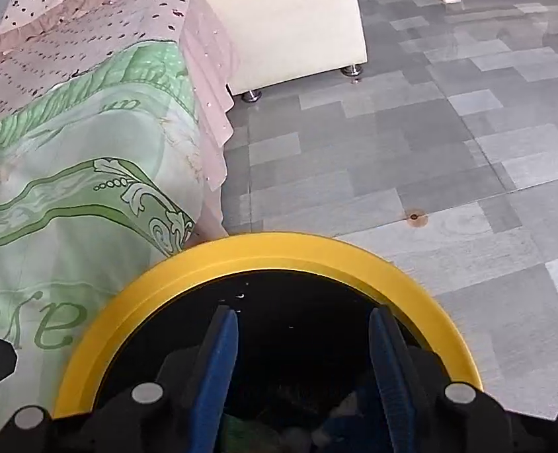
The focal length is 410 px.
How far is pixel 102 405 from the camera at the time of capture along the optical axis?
10.08 inches

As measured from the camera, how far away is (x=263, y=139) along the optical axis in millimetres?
1181

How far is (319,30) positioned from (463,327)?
3.061 feet

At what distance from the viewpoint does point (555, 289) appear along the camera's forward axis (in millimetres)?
654

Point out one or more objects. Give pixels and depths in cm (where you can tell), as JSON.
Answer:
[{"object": "blue glove", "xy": [356, 428]}, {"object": "green snack packet", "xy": [246, 445], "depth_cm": 38.9}]

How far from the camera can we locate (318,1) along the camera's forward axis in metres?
1.05

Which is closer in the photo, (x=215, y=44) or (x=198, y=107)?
(x=198, y=107)

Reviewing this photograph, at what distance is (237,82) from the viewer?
1257mm

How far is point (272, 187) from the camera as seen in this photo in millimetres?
1045

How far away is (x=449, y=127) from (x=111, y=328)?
99.8cm

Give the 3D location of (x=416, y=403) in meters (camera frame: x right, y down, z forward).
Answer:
(0.029, 0.039, 0.078)

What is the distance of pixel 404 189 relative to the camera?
92.0 cm

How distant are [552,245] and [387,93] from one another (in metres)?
0.69

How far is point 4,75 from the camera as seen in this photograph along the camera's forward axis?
1.17 meters

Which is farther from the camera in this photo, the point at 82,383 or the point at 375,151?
the point at 375,151

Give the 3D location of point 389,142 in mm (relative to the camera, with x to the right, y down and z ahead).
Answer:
(290, -221, 1033)

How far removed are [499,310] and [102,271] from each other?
66.8 centimetres

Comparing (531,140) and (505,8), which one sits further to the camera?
(505,8)
